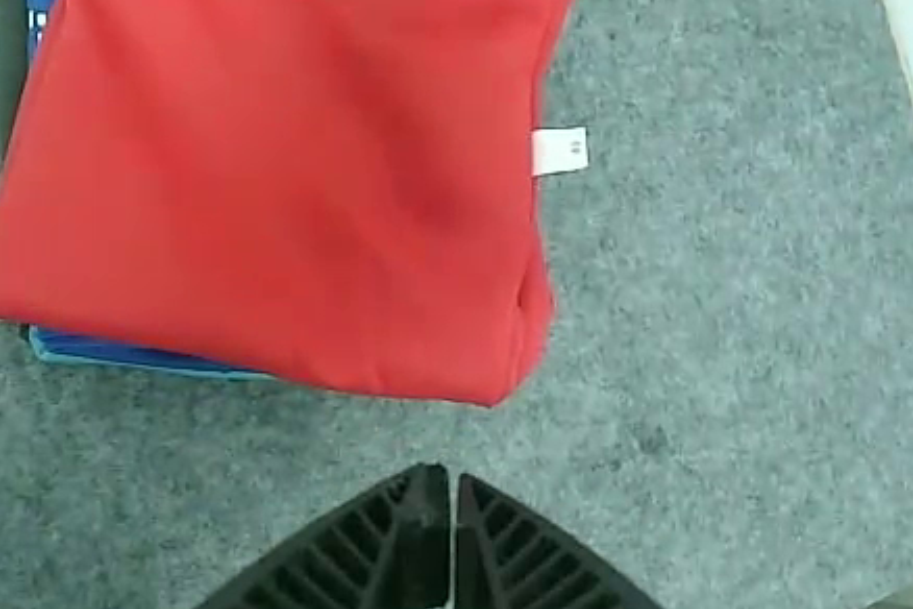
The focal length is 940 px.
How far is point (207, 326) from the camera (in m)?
0.247
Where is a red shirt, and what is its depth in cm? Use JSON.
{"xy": [286, 113], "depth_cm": 25.6}
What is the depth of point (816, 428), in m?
0.417
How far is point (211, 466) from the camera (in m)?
0.302
